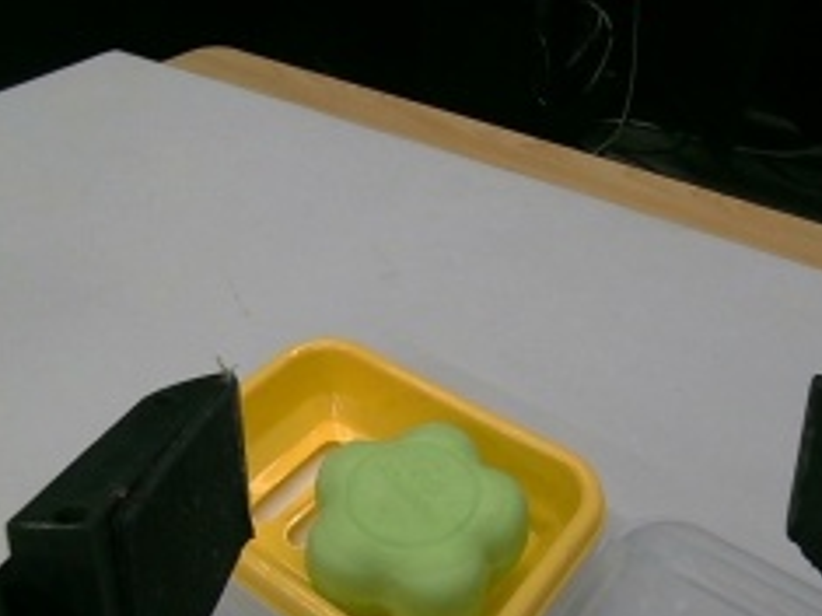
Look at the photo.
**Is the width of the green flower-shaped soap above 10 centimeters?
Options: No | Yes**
No

